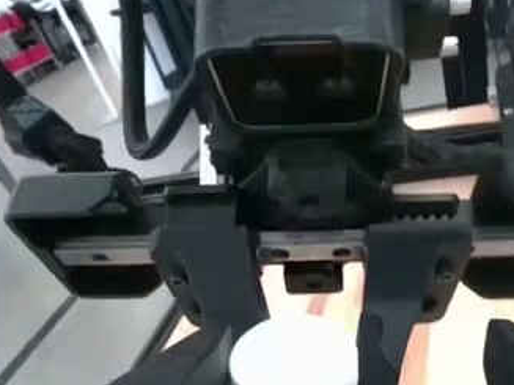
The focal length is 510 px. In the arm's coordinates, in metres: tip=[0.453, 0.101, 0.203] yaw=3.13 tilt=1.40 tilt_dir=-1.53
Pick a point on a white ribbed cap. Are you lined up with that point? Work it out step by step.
White ribbed cap: at (294, 368)
Where the gripper would land if lowered straight down: (362, 340)
Gap right in the image ≈ -0.013 m
Gap up in the image ≈ -0.009 m
Image right, in the arm's axes = (cos(yaw), sin(yaw)) = (cos(3.13), sin(3.13)) = (-1.000, 0.012)
Image up, in the arm's axes = (-sin(yaw), cos(yaw)) = (-0.012, -1.000)
Move = gap right * image right + gap up * image up = -0.013 * (-1.000, 0.012) + (-0.009) * (-0.012, -1.000) = (0.013, 0.009) m
Goal = tip + move = (0.453, 0.101) + (0.013, 0.009) = (0.466, 0.110) m
Distance to move = sqrt(0.013^2 + 0.009^2) = 0.016 m
Lined up (within 0.02 m)? 0.016 < 0.02, so yes
